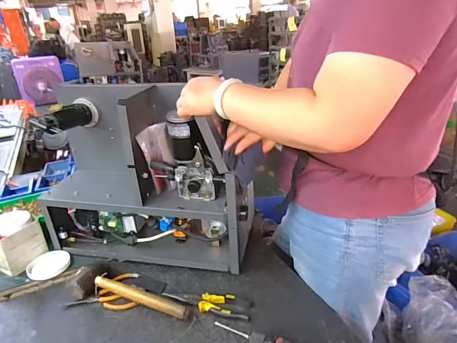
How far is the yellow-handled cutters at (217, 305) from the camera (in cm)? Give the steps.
Edges: (183, 298), (252, 307)
Actual size ≈ 15.1 cm
Size in the image = sqrt((252 - 183)^2 + (307 - 298)^2) = 70 px
Focal length ≈ 330 px
Depth = focal length * actual size / size in the image = 330 * 15.1 / 70 = 71.2 cm
